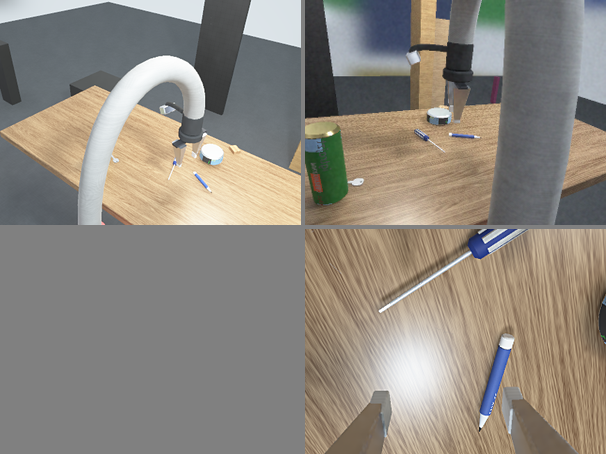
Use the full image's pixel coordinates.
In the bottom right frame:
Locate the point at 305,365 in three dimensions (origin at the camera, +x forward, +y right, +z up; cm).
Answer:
(24.3, -12.5, -2.0)

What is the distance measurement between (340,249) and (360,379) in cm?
10.7

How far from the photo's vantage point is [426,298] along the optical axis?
22.6 centimetres

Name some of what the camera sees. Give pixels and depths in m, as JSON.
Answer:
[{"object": "screwdriver", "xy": [498, 233], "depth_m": 0.193}, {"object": "pen", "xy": [495, 377], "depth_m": 0.248}]

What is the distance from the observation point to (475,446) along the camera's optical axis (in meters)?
0.294

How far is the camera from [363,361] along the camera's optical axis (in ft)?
0.804

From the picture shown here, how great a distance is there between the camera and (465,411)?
275 mm

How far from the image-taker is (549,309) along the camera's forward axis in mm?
236

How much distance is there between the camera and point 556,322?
0.241 meters

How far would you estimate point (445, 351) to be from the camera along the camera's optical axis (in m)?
0.246

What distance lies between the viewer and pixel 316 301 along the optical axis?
0.725 ft

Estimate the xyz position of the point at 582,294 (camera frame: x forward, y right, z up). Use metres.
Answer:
(0.232, 0.096, 0.036)
